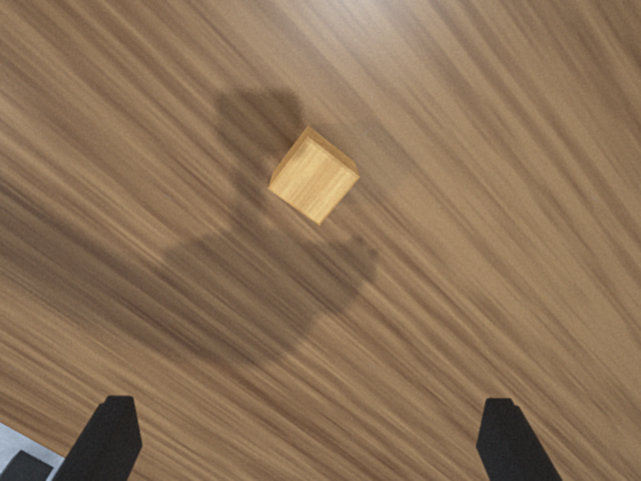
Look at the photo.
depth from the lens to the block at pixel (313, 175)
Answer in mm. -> It's 199 mm away.
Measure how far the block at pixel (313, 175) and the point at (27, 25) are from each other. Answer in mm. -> ~149 mm
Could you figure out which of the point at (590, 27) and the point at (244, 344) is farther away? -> The farther one is the point at (244, 344).
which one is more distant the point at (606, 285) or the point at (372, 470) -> The point at (372, 470) is further.
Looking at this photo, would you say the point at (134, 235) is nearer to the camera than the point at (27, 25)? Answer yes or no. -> no
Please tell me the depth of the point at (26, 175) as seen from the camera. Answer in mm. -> It's about 228 mm away.
